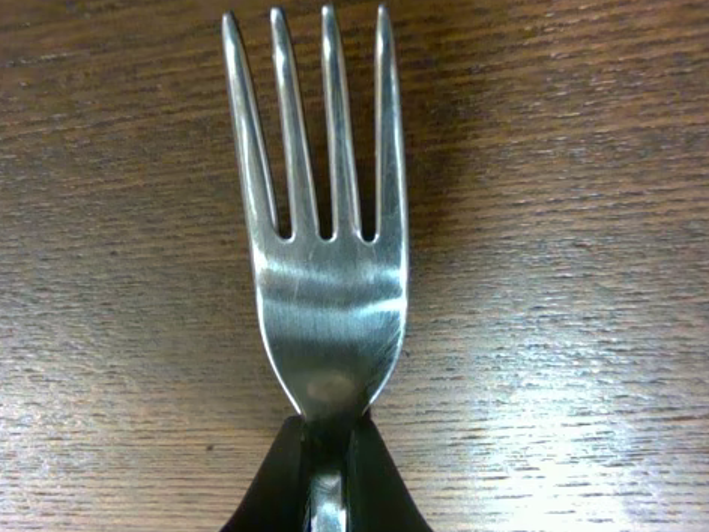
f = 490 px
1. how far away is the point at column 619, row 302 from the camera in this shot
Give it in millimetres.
84 mm
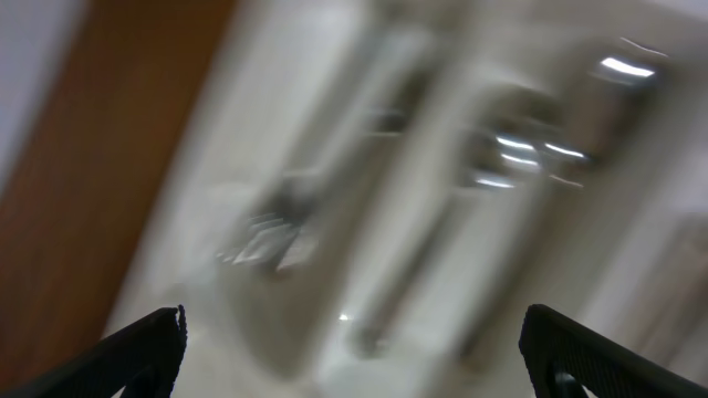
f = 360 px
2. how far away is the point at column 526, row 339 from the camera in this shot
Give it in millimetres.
94 mm
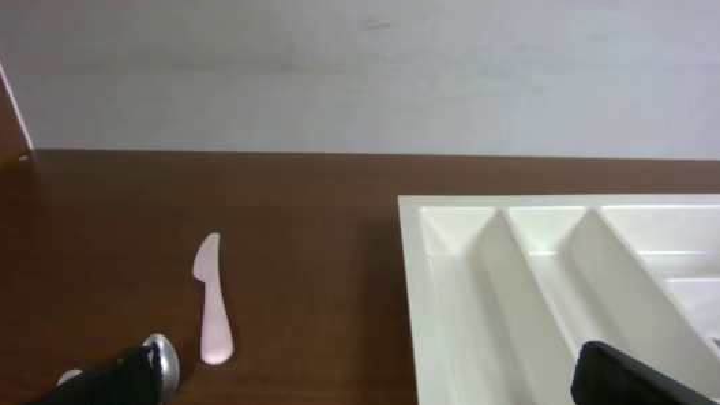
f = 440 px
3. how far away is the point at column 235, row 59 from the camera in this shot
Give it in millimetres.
579 mm
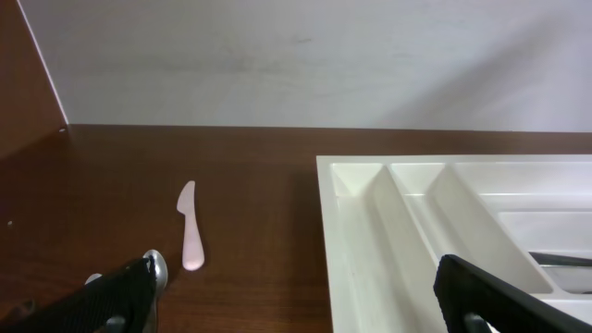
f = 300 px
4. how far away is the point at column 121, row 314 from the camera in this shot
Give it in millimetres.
80 mm
